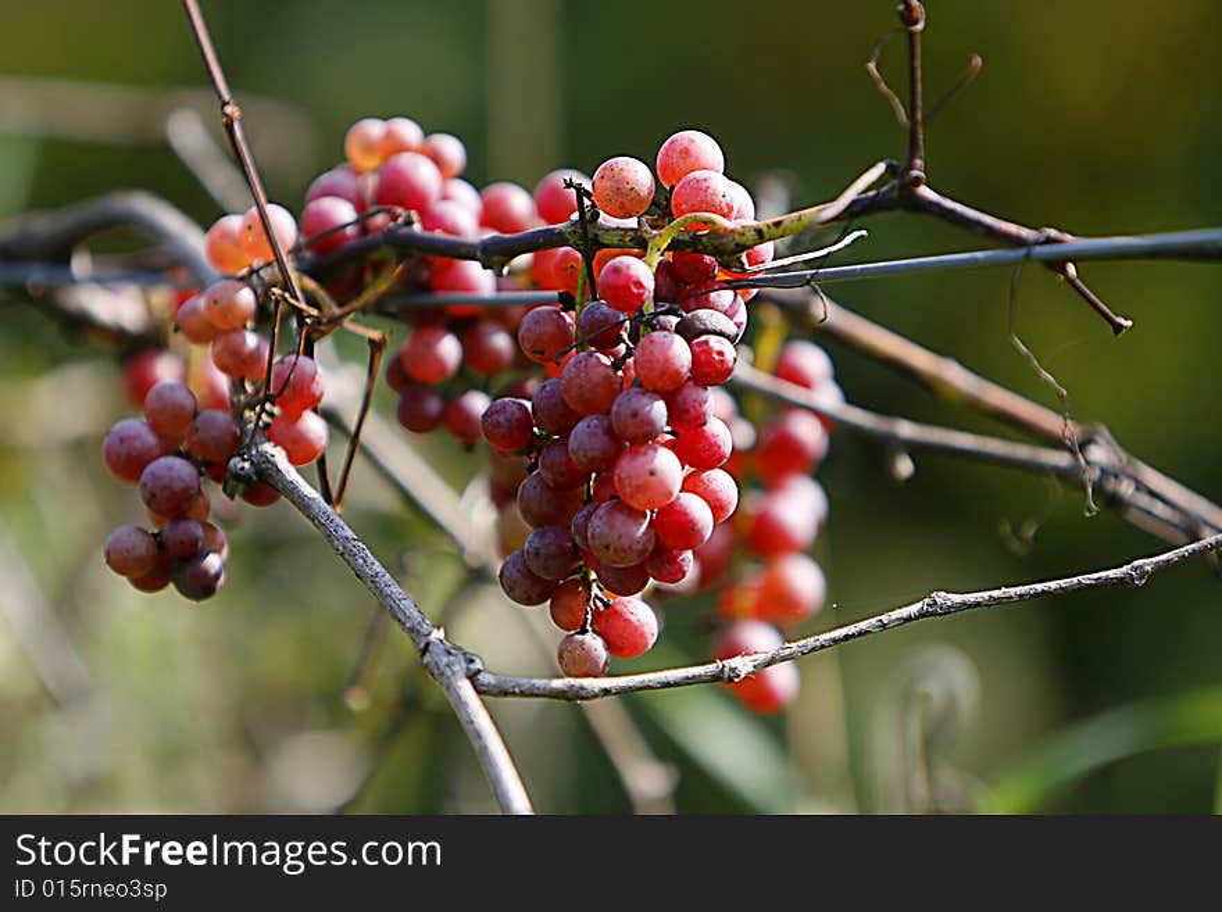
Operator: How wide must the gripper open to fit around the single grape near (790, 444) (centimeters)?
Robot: 1.9
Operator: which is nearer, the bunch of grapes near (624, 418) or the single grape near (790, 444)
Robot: bunch of grapes
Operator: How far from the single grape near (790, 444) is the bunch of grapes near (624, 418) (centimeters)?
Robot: 19.5
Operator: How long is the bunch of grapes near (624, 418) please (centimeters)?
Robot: 11.5
